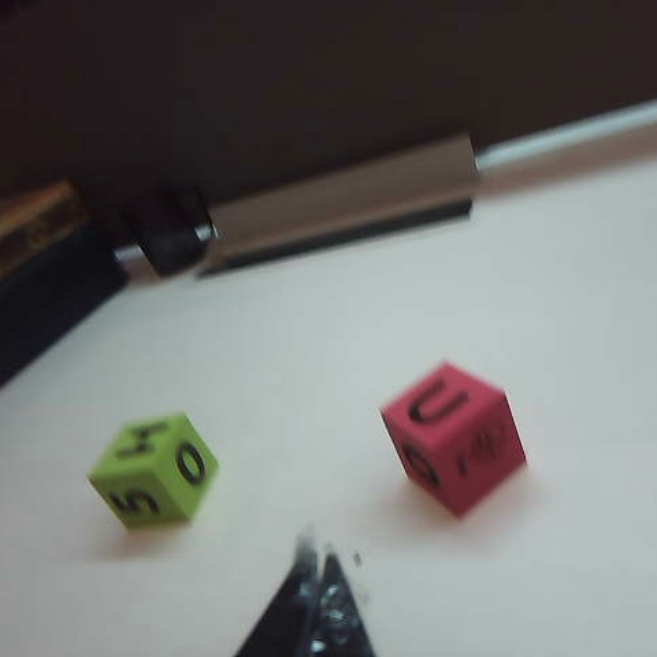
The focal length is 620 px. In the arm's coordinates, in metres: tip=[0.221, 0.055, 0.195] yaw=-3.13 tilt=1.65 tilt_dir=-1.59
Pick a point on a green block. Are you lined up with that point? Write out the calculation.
Green block: at (152, 468)
Spot straight below the gripper: below the picture
Gap right in the picture ≈ -0.186 m
Gap up in the picture ≈ 0.236 m
Picture right, in the arm's axes = (cos(yaw), sin(yaw)) = (cos(-3.13), sin(-3.13)) = (-1.000, -0.012)
Picture up, in the arm's axes = (-sin(yaw), cos(yaw)) = (0.012, -1.000)
Move = gap right × picture right + gap up × picture up = -0.186 × (-1.000, -0.012) + 0.236 × (0.012, -1.000) = (0.189, -0.234) m
Target = tip + move = (0.221, 0.055) + (0.189, -0.234) = (0.410, -0.179) m
Length of the move = √(0.189² + (-0.234)²) = 0.301 m
Lined up (within 0.02 m)? 0.301 ≥ 0.02, so no
